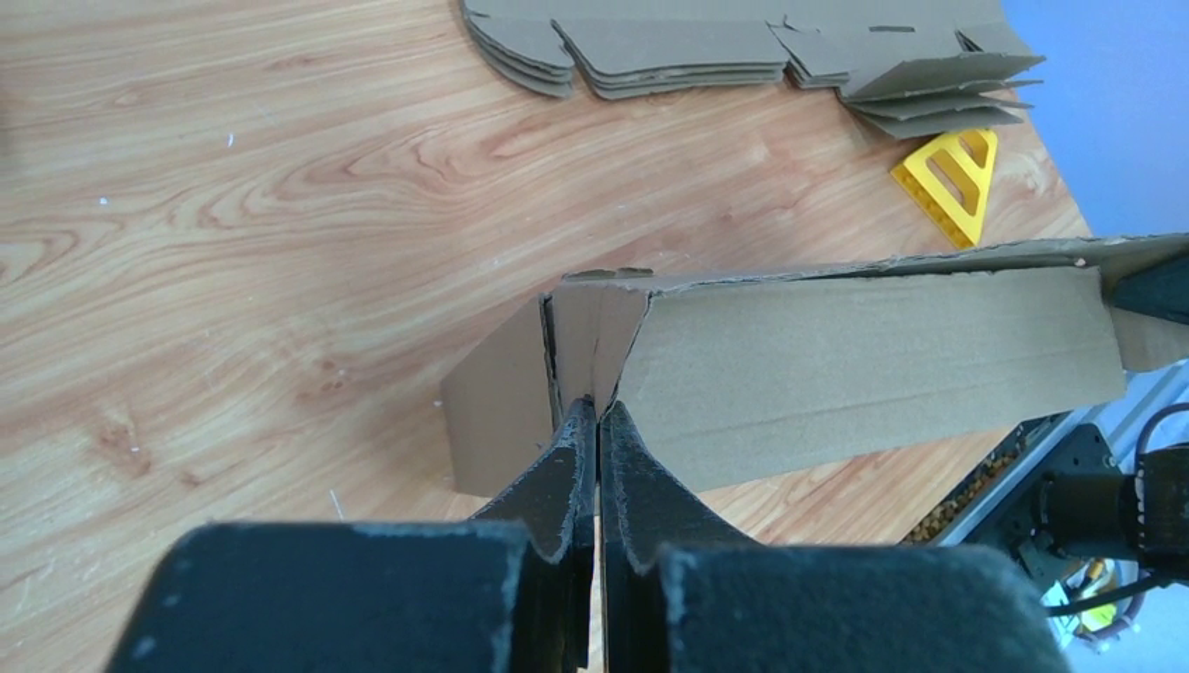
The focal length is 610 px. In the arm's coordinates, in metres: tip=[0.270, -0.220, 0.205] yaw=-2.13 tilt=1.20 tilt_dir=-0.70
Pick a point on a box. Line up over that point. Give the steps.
Box: at (855, 358)
Spot straight below the gripper: (505, 452)
Gap right in the image ≈ 0.095 m
Gap up in the image ≈ 0.027 m
Image right, in the arm's axes = (cos(yaw), sin(yaw)) = (cos(-2.13), sin(-2.13)) = (-0.531, -0.848)
Image up, in the arm's axes = (-sin(yaw), cos(yaw)) = (0.848, -0.531)
Move = gap right × image right + gap up × image up = 0.095 × (-0.531, -0.848) + 0.027 × (0.848, -0.531) = (-0.028, -0.095) m
New position = tip + move = (0.270, -0.220) + (-0.028, -0.095) = (0.242, -0.315) m
Length of the move = √((-0.028)² + (-0.095)²) = 0.099 m
Lined up already (within 0.02 m)? 0.099 ≥ 0.02, so no
